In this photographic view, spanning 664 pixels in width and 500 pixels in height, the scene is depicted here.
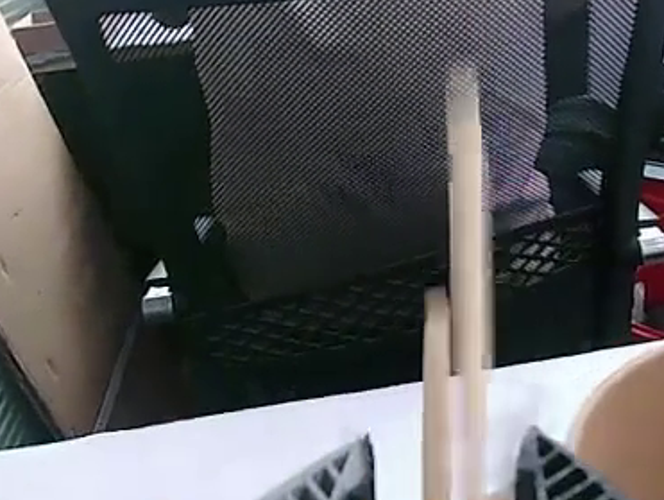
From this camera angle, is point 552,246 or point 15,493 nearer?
point 15,493

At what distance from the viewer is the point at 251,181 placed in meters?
0.76

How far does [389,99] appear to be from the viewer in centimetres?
70.0

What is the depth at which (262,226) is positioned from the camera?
789mm

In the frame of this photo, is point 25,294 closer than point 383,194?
No

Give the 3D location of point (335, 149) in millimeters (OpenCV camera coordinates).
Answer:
(3, -89, 733)

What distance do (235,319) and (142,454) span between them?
34.0 cm

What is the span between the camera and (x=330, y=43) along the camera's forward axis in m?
0.66

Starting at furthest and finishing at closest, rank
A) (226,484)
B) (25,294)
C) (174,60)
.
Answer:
1. (25,294)
2. (174,60)
3. (226,484)

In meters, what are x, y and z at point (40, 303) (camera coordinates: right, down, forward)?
(-0.451, 0.085, 1.313)

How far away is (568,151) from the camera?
29.15 inches

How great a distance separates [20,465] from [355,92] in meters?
0.40

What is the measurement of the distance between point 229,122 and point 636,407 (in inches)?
22.75

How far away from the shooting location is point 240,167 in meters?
0.75

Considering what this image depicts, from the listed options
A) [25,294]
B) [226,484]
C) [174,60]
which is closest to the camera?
[226,484]

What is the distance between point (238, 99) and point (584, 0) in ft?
0.96

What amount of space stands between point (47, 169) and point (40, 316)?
279mm

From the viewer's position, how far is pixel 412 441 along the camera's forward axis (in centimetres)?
42.0

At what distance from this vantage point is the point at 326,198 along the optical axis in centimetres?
76.6

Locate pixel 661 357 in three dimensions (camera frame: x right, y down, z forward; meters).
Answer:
(0.074, 0.024, 0.176)

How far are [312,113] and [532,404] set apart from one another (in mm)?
368

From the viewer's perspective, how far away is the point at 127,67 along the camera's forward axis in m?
0.65
